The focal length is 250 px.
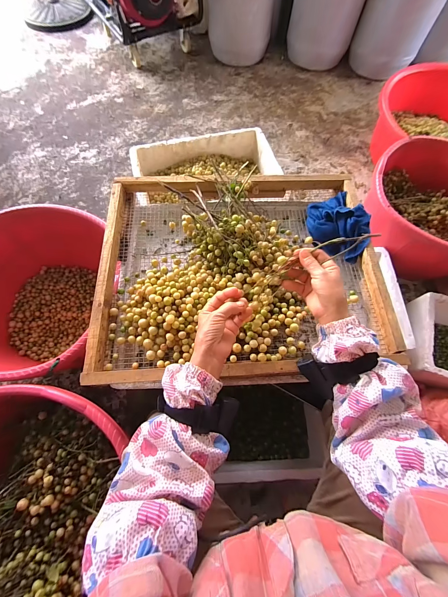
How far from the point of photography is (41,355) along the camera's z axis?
75.2cm

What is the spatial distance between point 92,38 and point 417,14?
1622 mm

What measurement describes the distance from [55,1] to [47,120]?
2.865 feet

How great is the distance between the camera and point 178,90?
1.281 m

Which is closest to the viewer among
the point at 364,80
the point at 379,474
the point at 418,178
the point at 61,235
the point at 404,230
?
the point at 379,474

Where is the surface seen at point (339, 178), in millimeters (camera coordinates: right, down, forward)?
(286, -296, 607)

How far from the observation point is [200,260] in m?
0.544

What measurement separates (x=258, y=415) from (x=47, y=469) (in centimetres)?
50.3

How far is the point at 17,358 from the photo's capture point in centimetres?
74.6

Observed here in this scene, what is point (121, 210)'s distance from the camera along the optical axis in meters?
0.565

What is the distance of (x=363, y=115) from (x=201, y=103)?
81.4 centimetres

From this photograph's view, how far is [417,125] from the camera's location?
1002mm

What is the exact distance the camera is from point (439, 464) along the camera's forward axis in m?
0.272

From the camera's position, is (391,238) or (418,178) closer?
(391,238)

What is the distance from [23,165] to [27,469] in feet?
3.906

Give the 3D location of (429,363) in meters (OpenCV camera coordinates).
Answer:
(0.543, 0.171, 0.649)

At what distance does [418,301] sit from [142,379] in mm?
812

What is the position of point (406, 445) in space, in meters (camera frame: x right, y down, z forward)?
(0.213, 0.172, 0.288)

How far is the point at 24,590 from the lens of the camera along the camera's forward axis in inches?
17.39

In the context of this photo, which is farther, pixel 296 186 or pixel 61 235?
pixel 61 235

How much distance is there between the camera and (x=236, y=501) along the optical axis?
67.6cm

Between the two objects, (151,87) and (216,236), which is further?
(151,87)

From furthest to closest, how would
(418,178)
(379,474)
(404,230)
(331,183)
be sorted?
1. (418,178)
2. (404,230)
3. (331,183)
4. (379,474)
